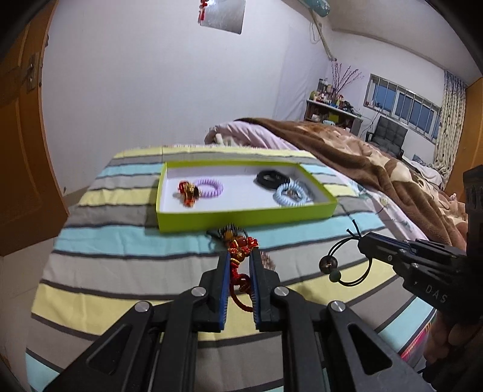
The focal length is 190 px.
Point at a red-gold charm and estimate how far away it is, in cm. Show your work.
Pixel: (188, 193)
Opposite edges: (185, 180), (194, 204)
Size in pixels = √((194 - 185)² + (204 - 180)²) = 26 px
Physical size ≈ 4.0 cm
Depth = focal length × physical size / size in pixels = 190 × 4.0 / 26 = 29.2 cm
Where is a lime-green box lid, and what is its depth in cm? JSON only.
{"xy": [241, 218], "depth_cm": 23.9}
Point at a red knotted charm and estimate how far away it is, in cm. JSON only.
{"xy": [240, 250], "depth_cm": 12.8}
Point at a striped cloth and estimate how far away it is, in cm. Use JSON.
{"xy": [121, 241], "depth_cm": 20.0}
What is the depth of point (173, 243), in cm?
21.5
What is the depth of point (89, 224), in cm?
20.8
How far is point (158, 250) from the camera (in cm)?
20.2
